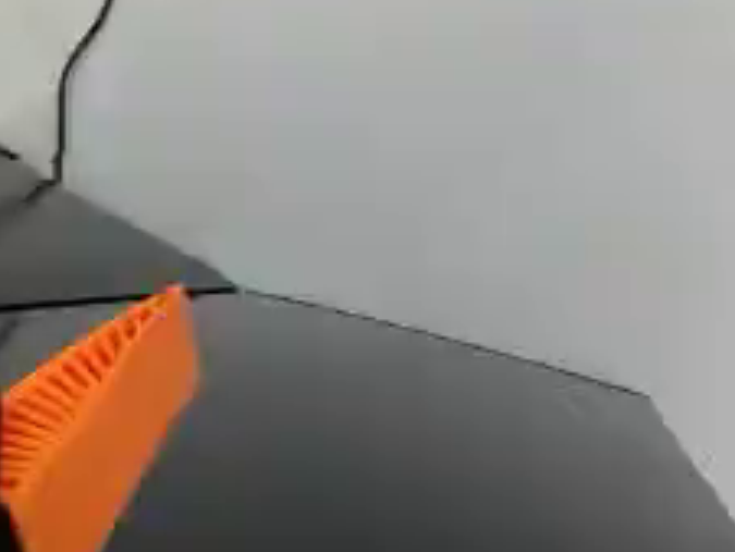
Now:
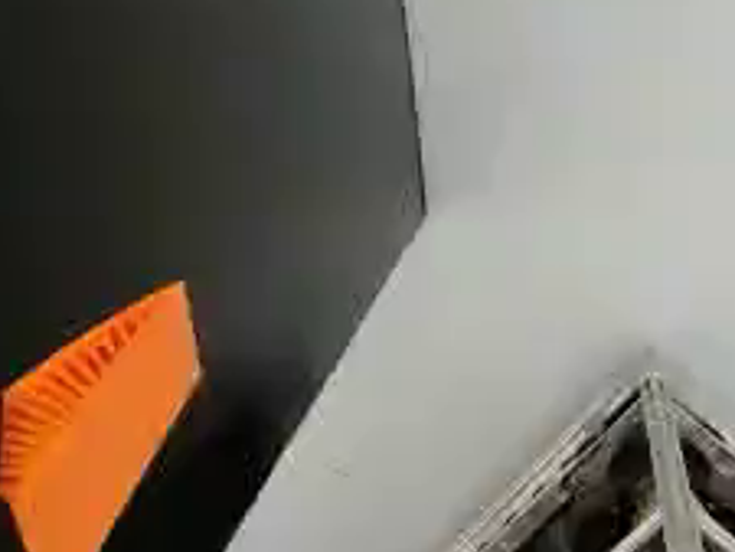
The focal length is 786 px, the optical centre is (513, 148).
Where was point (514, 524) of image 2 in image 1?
out of view
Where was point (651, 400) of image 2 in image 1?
out of view
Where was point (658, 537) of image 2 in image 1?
out of view
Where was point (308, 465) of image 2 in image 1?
out of view
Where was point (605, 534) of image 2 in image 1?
out of view
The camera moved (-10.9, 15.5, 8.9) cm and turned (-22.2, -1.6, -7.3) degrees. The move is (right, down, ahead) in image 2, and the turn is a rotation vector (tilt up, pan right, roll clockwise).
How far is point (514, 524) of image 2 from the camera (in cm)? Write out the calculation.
Match in image 1: out of view, so can't triangulate
Estimated depth ~ 89.4 cm
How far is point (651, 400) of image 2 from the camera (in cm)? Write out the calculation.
Match in image 1: out of view, so can't triangulate
Estimated depth ~ 78.9 cm
